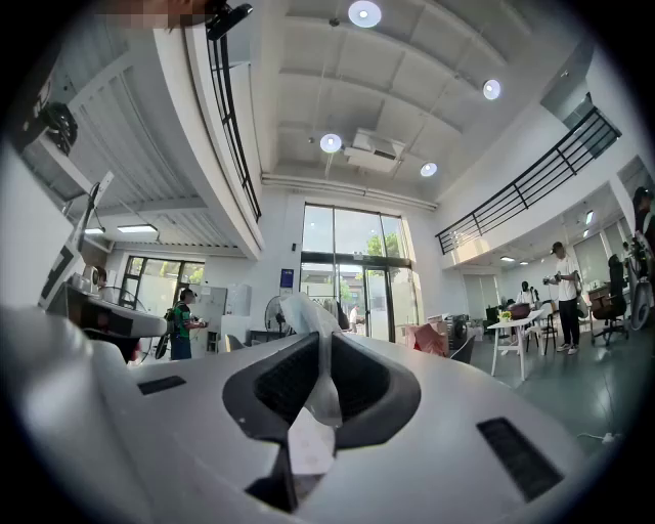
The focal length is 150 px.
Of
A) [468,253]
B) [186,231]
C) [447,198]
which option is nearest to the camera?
[186,231]

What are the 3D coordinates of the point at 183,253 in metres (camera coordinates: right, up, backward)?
(-3.791, 0.147, -3.220)

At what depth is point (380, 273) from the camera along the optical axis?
4424mm

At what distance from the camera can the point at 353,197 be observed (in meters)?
4.837

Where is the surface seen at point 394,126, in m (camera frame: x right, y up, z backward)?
(1.977, 3.895, -3.501)

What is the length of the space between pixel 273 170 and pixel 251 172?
1.521 metres

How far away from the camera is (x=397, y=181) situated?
17.388 ft

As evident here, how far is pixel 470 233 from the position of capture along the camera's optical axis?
3.644 meters

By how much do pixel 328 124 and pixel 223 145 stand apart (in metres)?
3.551

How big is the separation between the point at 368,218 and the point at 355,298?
105.63 inches

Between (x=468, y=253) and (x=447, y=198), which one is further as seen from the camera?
(x=447, y=198)

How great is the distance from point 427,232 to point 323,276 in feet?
13.206

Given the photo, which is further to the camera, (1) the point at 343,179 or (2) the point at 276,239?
(1) the point at 343,179

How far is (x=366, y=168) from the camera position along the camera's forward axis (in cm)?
484.3

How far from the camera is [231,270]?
3414mm

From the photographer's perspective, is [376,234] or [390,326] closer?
[390,326]

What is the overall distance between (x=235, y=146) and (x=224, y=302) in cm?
293.2

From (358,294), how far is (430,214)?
436.8cm

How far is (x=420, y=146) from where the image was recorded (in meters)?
3.967

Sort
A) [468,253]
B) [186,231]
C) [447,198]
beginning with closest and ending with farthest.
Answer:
[186,231] < [468,253] < [447,198]

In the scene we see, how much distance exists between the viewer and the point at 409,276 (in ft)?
14.965

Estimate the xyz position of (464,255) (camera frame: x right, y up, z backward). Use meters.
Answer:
(4.096, 0.105, -3.740)

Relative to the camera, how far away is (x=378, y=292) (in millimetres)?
4227
